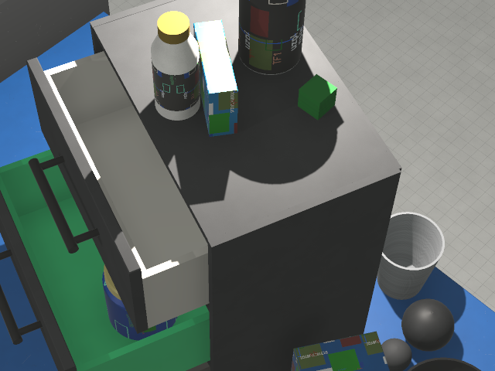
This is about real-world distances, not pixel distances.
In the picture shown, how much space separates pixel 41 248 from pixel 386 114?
1.579 metres

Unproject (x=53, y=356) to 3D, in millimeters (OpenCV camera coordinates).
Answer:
(-212, 188, 1196)

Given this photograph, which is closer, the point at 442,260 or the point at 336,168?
the point at 336,168

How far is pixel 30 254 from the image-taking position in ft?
3.919

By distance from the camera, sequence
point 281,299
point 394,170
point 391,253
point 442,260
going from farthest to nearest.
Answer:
point 442,260, point 391,253, point 281,299, point 394,170

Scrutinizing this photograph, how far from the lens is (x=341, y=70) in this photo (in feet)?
9.288

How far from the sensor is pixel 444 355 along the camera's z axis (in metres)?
1.403

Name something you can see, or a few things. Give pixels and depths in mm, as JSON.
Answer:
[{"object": "box", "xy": [216, 79], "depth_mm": 1037}, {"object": "cube", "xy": [317, 97], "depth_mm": 1078}]

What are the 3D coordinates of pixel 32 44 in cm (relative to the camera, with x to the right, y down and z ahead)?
(-32.5, -21.3, 164.9)

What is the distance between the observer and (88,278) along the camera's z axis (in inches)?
50.79

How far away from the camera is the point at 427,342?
1362mm

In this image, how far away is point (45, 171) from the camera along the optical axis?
129.1 cm

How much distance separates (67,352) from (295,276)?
0.245m

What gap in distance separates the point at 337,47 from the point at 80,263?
1697 mm

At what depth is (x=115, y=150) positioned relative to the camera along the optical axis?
123.2cm

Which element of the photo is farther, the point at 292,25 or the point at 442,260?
the point at 442,260

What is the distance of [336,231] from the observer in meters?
1.097

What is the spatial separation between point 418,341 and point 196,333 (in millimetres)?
337
